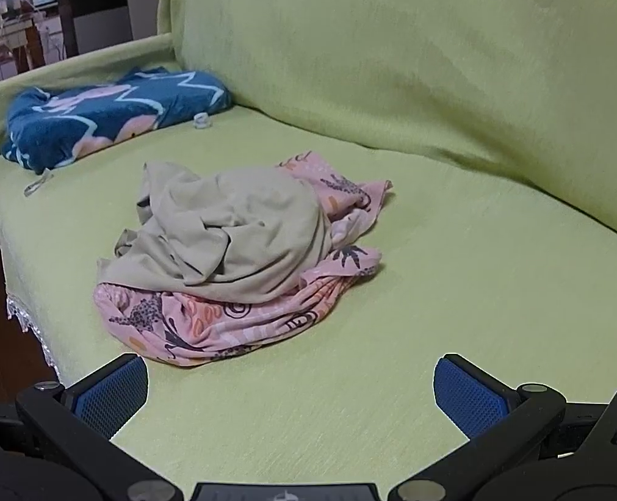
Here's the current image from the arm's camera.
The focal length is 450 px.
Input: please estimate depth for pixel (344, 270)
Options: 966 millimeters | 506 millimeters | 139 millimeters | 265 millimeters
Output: 506 millimeters
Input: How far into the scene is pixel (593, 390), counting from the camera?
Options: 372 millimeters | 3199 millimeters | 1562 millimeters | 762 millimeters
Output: 372 millimeters
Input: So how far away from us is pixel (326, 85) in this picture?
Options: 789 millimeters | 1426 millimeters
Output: 789 millimeters
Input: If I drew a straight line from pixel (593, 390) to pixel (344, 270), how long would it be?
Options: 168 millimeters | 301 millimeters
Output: 301 millimeters
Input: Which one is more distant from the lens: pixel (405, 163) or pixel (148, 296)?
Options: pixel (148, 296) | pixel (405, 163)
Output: pixel (405, 163)
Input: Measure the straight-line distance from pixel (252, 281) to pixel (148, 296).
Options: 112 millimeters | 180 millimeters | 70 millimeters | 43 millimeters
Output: 112 millimeters
